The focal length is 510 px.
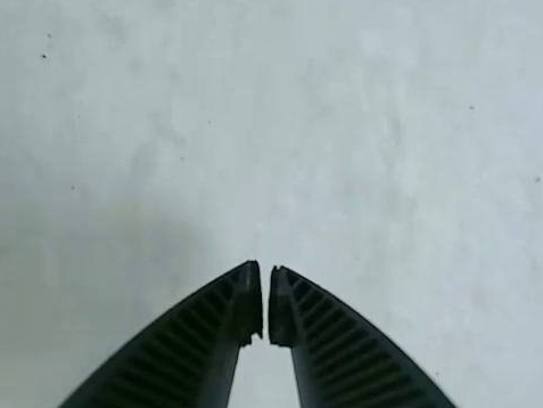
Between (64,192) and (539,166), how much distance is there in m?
0.149

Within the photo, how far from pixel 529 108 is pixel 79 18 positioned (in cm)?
14.5

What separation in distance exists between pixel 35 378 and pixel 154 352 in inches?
2.77

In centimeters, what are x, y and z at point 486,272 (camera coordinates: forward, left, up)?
(16.0, -6.9, -2.2)

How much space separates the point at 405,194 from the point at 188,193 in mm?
68

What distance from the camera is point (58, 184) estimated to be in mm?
155

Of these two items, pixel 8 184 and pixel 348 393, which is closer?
pixel 348 393

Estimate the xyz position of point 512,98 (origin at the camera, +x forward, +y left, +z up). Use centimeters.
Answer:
(16.6, -7.9, 3.5)

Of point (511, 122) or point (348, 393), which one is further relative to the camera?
point (511, 122)

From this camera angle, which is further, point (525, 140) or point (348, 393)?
point (525, 140)

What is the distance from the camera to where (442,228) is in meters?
0.161

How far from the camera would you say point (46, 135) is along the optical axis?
0.156 meters

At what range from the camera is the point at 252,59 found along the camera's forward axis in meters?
0.162

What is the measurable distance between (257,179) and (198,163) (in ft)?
0.061

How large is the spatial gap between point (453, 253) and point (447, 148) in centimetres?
3.4

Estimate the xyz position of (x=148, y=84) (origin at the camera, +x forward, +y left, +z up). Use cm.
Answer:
(16.0, 3.7, 3.6)

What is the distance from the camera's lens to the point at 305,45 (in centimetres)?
16.4

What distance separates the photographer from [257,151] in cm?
16.0

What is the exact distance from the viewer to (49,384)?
0.490 feet

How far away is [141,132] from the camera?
15.8 cm

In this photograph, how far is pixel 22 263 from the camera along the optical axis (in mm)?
152
